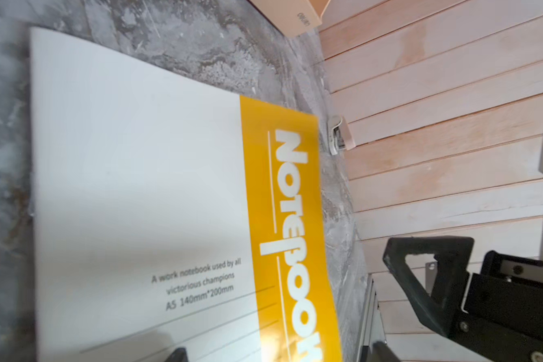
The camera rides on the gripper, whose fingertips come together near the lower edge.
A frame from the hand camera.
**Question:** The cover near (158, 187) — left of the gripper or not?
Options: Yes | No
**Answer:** Yes

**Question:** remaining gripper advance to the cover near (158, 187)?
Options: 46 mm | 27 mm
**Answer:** 46 mm

